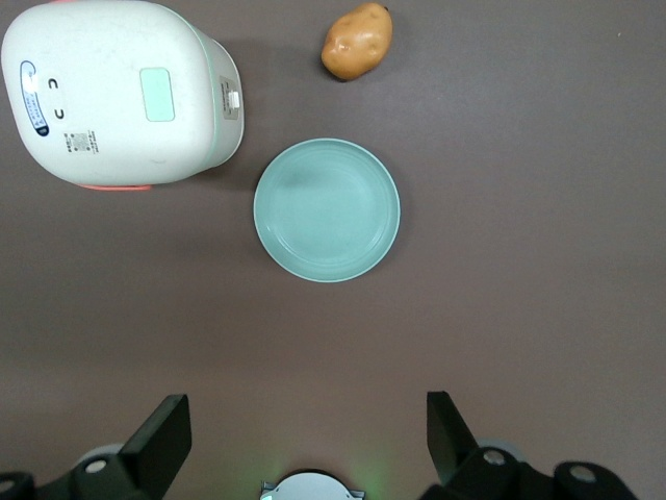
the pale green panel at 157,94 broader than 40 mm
Nope
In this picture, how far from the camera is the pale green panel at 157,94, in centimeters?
35.3 cm from the camera.
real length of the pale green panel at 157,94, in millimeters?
It's 45 mm long.
